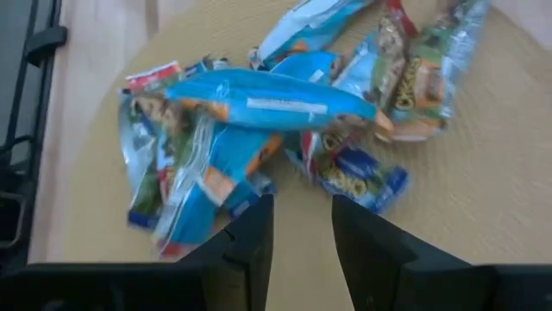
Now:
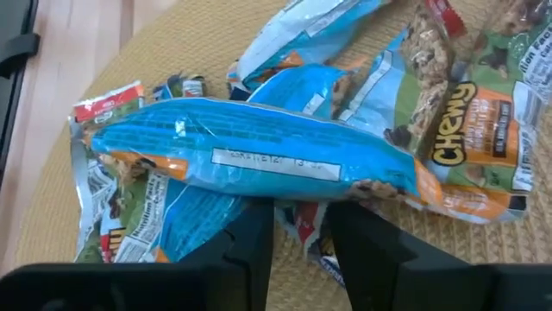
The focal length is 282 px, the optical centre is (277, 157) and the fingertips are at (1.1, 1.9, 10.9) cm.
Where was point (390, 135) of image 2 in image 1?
[366, 94]
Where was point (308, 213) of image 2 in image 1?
[307, 143]
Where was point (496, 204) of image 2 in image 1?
[430, 127]
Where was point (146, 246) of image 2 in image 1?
[197, 172]
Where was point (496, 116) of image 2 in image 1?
[432, 77]
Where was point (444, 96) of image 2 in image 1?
[403, 68]
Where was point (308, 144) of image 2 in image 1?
[310, 95]
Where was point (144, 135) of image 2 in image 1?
[201, 88]
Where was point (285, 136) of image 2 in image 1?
[296, 91]
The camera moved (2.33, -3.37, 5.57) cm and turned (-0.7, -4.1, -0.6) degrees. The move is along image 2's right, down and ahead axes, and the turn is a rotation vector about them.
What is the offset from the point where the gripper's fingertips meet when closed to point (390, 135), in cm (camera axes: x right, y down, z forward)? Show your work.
Match in image 1: (366, 94)
Lens distortion: small
Without the rotation = (366, 94) rotated by (0.7, 4.1, 0.6) degrees = (390, 90)
Disparity in y = 90 - 135 = -45 px
Pixels from centre = 90 - 157 = -67 px
Depth = (focal length · move down - pixels from centre · move ahead) / disparity = (282 · (-3.37) - (-67) · 5.57) / (-45) = (-950.34 - (-373.19)) / (-45) = -577.15 / (-45) = 12.8 cm
Right of the camera = (x - centre x) · depth / focal length = (390 - 277) · 12.8 / 282 = 5.1 cm
Down from the camera = (y - centre y) · depth / focal length = (135 - 157) · 12.8 / 282 = -1.0 cm
Offset = (right, down, depth) - fingertips = (5.1, -1.0, 12.8) - (1.1, 1.9, 10.9) = (4.0, -2.9, 1.9) cm
Between the fingers? no
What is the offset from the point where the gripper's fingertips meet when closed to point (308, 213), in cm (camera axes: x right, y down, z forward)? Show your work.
Match in image 1: (307, 143)
Lens distortion: small
Without the rotation = (307, 143) rotated by (0.7, 4.1, 0.6) degrees = (328, 140)
Disparity in y = 140 - 213 = -73 px
Pixels from centre = 140 - 157 = -17 px
Depth = (focal length · move down - pixels from centre · move ahead) / disparity = (282 · (-3.37) - (-17) · 5.57) / (-73) = (-950.34 - (-94.69)) / (-73) = -855.65 / (-73) = 11.7 cm
Right of the camera = (x - centre x) · depth / focal length = (308 - 277) · 11.7 / 282 = 1.3 cm
Down from the camera = (y - centre y) · depth / focal length = (213 - 157) · 11.7 / 282 = 2.3 cm
Offset = (right, down, depth) - fingertips = (1.3, 2.3, 11.7) - (1.1, 1.9, 10.9) = (0.2, 0.4, 0.8) cm
Between the fingers? maybe
